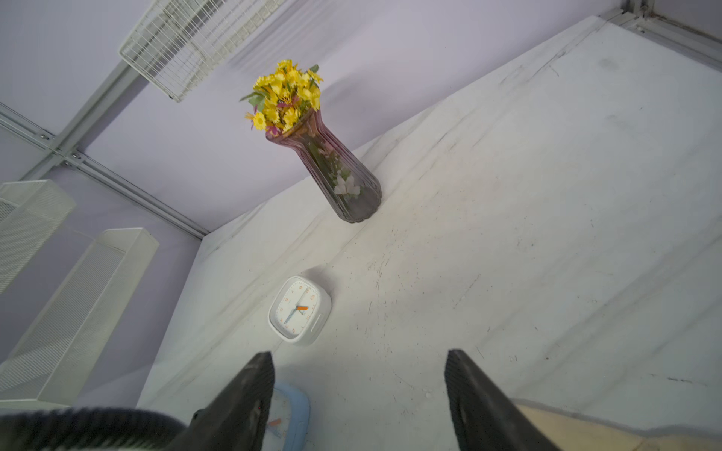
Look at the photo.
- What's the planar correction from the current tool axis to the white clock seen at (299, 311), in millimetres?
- Left 96 mm, down 220 mm.
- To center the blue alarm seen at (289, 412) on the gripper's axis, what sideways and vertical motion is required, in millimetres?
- Left 88 mm, down 266 mm.
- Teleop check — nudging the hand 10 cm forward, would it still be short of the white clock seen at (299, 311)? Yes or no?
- Yes.
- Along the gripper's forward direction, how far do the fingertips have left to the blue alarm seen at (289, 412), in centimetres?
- 13 cm.
